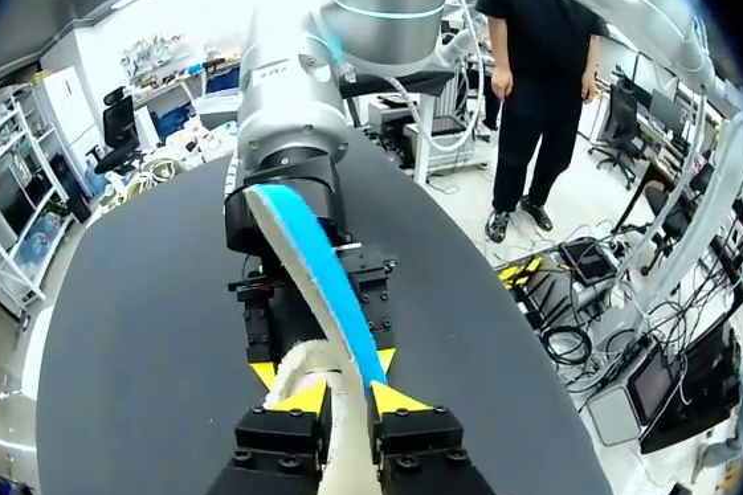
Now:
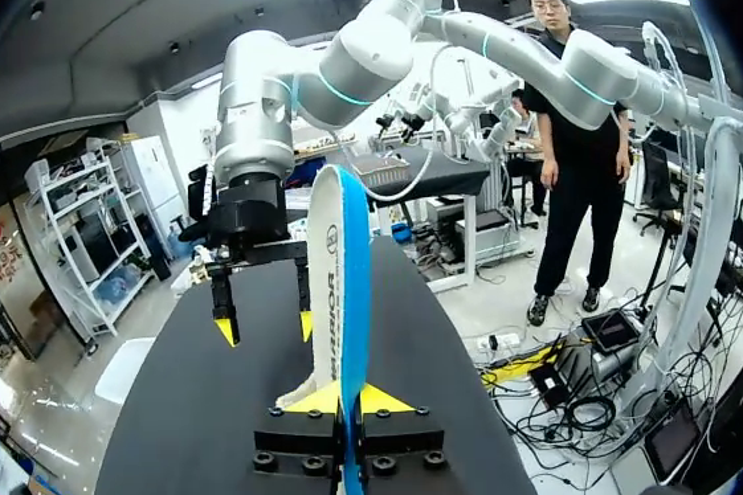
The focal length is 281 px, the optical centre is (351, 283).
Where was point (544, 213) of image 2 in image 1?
[496, 128]
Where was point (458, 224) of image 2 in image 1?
[409, 128]
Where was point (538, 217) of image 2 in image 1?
[490, 131]
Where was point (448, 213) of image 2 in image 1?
[394, 117]
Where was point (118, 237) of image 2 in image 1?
[33, 187]
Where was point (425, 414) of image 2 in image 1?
on the gripper
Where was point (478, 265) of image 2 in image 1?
[430, 172]
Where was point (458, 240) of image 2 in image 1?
[406, 145]
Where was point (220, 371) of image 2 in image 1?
[125, 360]
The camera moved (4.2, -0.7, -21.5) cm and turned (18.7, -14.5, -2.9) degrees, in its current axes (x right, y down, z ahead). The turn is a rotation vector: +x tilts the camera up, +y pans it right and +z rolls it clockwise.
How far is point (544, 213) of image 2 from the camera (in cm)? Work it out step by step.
Match in image 1: (496, 128)
Lens distortion: too large to triangulate
Estimated depth ≈ 230.6 cm
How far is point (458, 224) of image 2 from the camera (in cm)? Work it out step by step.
Match in image 1: (409, 128)
Lens distortion: too large to triangulate
Estimated depth ≈ 178.2 cm
